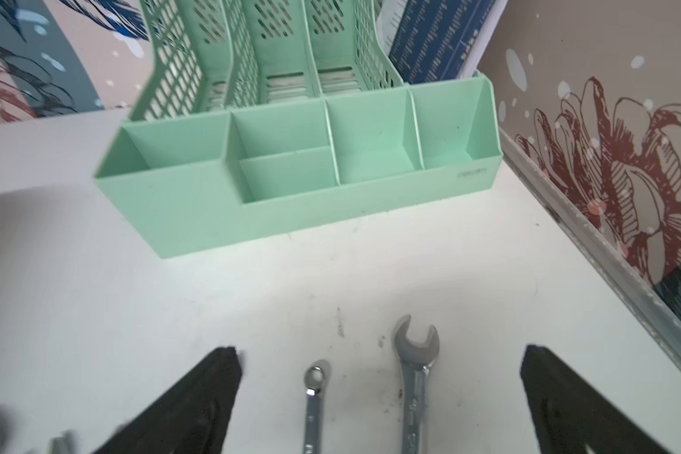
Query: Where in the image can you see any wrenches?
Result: (414, 385)
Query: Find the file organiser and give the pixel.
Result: (299, 213)
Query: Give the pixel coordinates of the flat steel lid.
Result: Not in the image.
